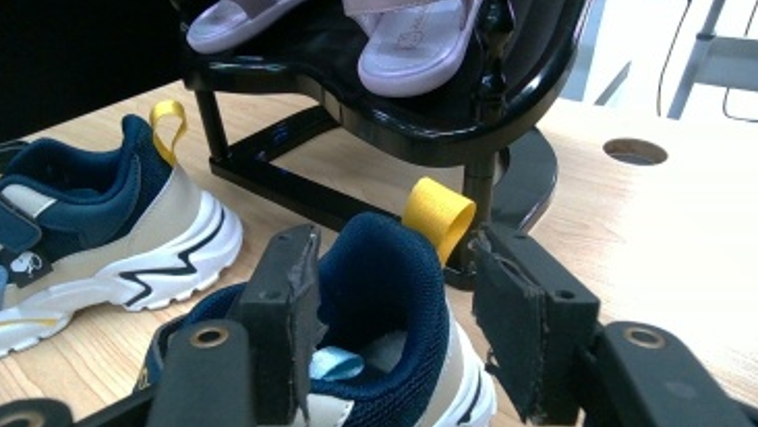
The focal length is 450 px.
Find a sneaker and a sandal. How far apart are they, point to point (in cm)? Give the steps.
Sneaker: at (83, 229), depth: about 23.6 cm
Sandal: at (417, 19), depth: about 23.4 cm
Difference across the image: about 20.7 cm
Depth difference = 23.6 - 23.4 = 0.2 cm
Total distance = sqrt(difference across the image^2 + depth difference^2) = sqrt(20.7^2 + 0.2^2) = 20.7 cm
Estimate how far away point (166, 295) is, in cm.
27.4
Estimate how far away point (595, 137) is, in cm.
41.0
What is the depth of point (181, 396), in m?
0.057
